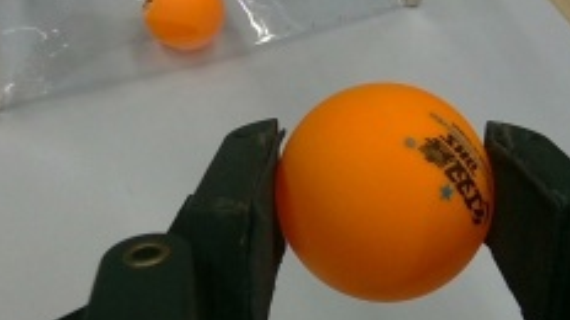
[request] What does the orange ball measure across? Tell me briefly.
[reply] A gripper closing on the orange ball needs an opening of about 3.7 cm.
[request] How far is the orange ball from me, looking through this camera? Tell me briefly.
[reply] The orange ball appears at a camera distance of 8.2 cm.
